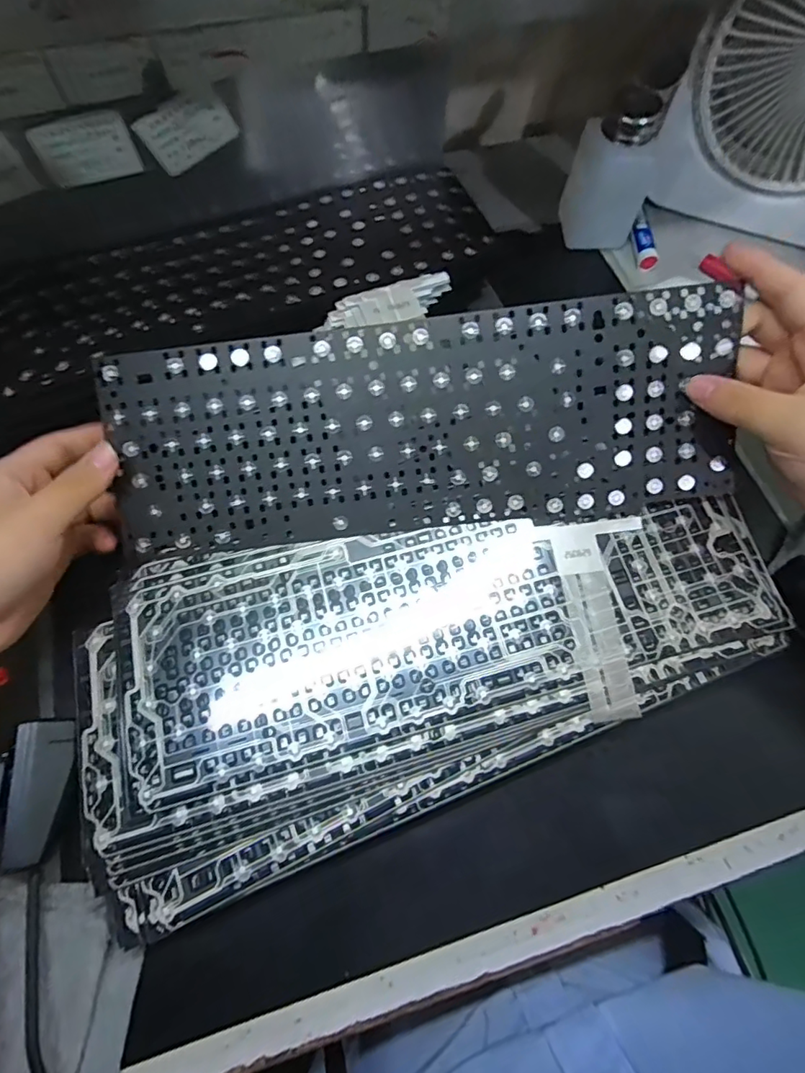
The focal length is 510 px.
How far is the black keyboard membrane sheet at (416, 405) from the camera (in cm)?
29.9
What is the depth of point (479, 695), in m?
0.29
